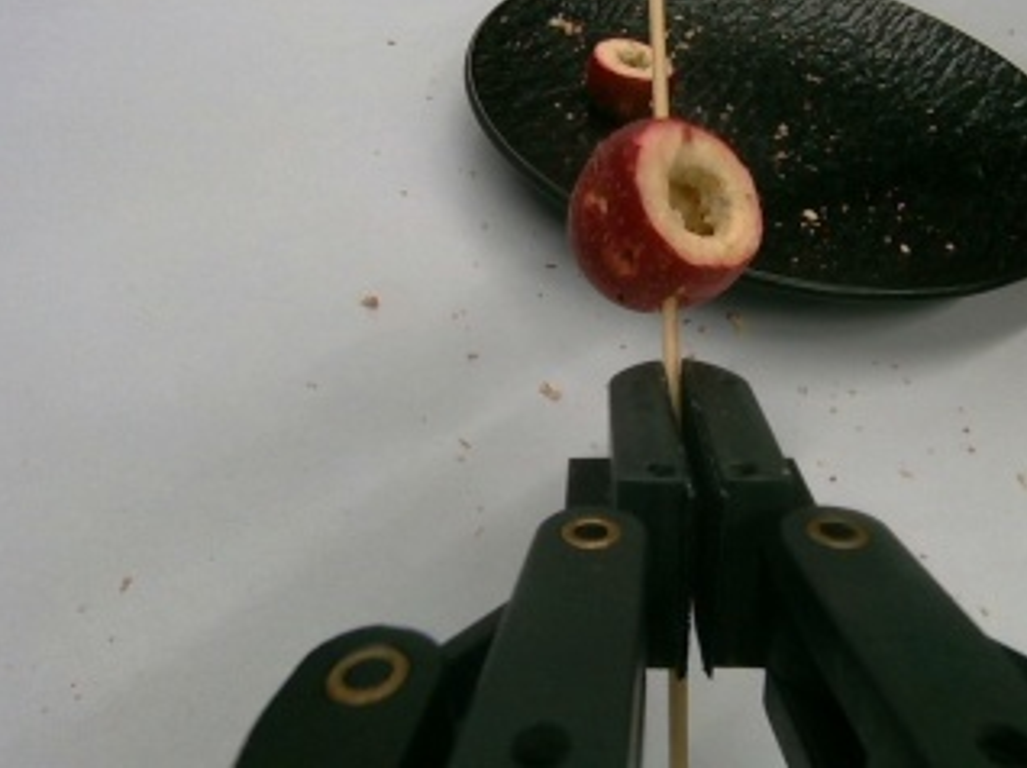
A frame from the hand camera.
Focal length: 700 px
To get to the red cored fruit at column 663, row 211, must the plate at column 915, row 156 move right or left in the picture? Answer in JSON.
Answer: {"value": "left"}
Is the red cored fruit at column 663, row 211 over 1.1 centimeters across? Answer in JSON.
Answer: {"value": true}
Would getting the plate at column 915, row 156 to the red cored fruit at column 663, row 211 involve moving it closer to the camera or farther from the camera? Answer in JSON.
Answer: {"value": "closer"}
